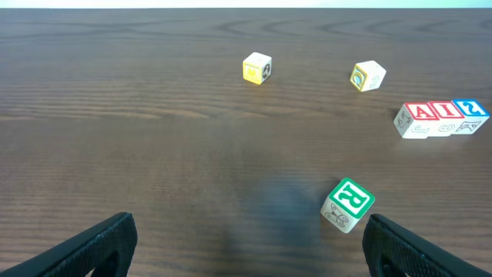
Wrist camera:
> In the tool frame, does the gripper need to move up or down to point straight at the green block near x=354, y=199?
Down
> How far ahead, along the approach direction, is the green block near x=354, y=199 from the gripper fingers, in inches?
About 3.7 in
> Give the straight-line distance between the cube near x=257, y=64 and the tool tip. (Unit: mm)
About 281 mm
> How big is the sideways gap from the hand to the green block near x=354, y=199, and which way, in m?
Right: 0.089 m
